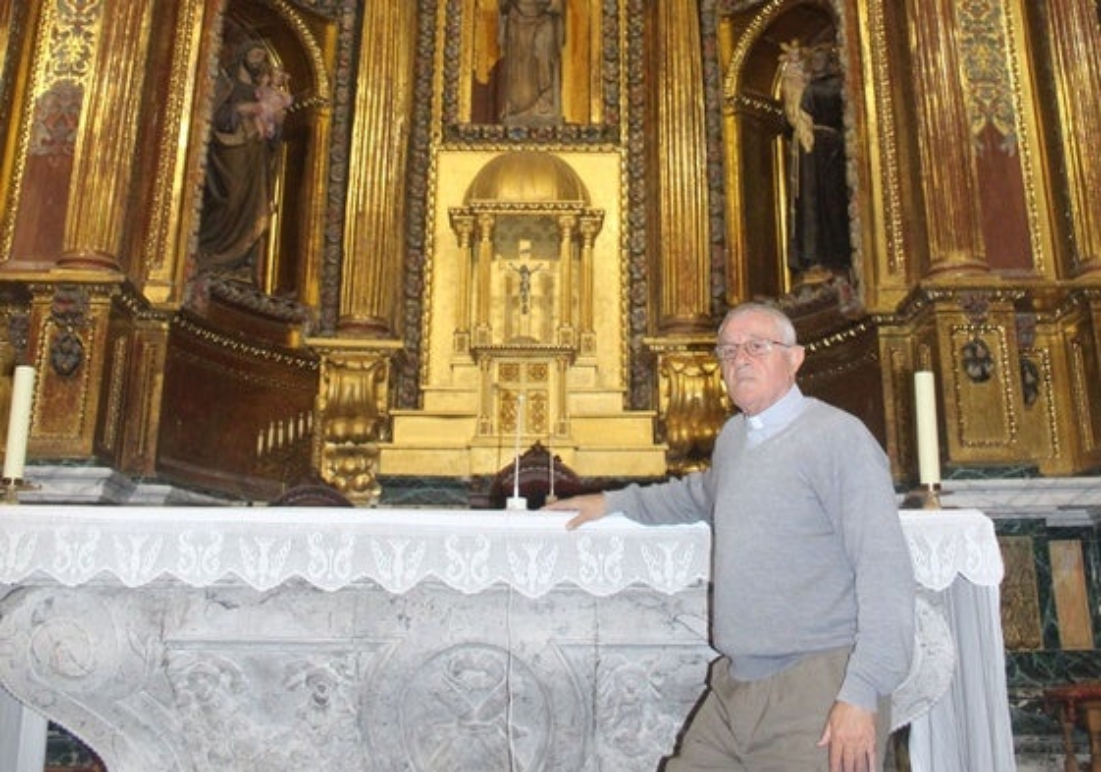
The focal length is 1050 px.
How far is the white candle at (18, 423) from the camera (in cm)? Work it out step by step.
Opposite edges: (26, 365), (11, 482)
Physical size ≈ 41.1 cm
Size in pixels = √((26 − 11)² + (482 − 365)²) = 118 px
Depth = focal length × physical size / size in pixels = 1050 × 41.1 / 118 = 365.7 cm
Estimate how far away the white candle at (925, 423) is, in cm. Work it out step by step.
Opposite edges: (924, 370), (930, 489)
Physical size ≈ 40.9 cm
Size in pixels = √((930 − 924)² + (489 − 370)²) = 119 px
Depth = focal length × physical size / size in pixels = 1050 × 40.9 / 119 = 360.9 cm
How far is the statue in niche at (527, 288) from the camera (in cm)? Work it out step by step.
Opposite edges: (527, 263), (527, 314)
Physical size ≈ 39.5 cm
Size in pixels = 314 − 263 = 51 px
Depth = focal length × physical size / size in pixels = 1050 × 39.5 / 51 = 813.2 cm
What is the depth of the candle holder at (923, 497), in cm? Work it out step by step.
Opposite edges: (903, 497), (940, 496)
Physical size ≈ 12.6 cm
Size in pixels = √((940 − 903)² + (497 − 496)²) = 37 px
Depth = focal length × physical size / size in pixels = 1050 × 12.6 / 37 = 357.6 cm
